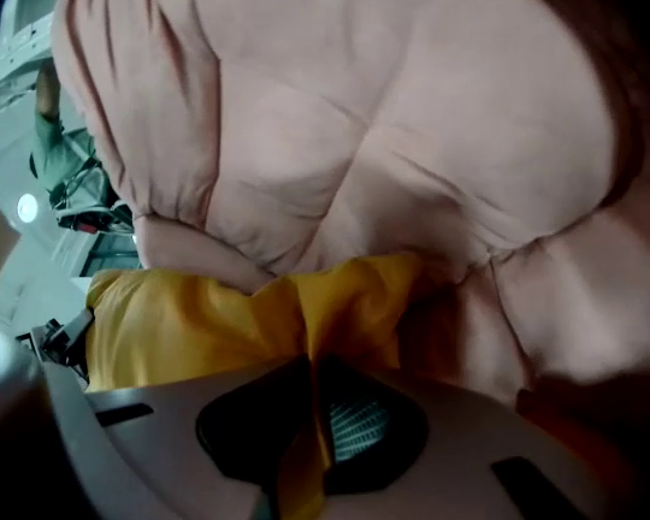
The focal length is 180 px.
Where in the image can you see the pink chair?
[348, 110]

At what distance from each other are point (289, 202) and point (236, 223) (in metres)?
0.089

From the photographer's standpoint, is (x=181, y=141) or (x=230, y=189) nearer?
(x=181, y=141)

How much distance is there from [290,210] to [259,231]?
57mm

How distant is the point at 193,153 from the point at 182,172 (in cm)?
3.4

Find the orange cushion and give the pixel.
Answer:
[191,320]

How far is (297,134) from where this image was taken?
0.141m

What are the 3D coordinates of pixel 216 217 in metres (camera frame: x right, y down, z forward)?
(-0.163, -0.066, 0.245)

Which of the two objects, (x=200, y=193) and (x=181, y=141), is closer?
(x=181, y=141)

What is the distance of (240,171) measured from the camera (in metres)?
0.187

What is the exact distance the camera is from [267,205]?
21.1cm

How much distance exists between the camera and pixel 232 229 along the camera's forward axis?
0.244 meters

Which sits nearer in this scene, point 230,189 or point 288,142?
point 288,142

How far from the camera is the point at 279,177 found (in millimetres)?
180

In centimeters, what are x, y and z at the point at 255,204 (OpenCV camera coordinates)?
(-8.5, -7.0, 21.2)

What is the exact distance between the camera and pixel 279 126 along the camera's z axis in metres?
0.138

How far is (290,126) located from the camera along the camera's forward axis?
13.8cm

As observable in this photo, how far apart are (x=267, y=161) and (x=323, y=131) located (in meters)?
0.066

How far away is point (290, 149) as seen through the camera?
0.505 feet
